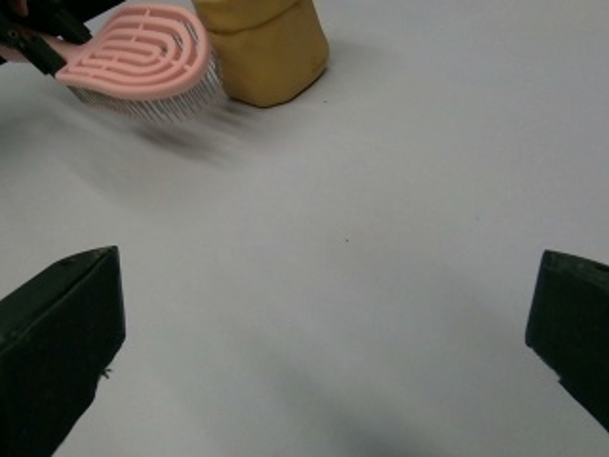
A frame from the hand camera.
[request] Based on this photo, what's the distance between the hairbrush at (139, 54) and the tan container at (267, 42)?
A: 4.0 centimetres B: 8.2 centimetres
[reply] B
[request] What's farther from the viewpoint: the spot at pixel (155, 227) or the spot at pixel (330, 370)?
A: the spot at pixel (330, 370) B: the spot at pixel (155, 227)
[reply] B
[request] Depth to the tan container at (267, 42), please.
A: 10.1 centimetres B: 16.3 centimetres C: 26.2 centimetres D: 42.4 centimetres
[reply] C
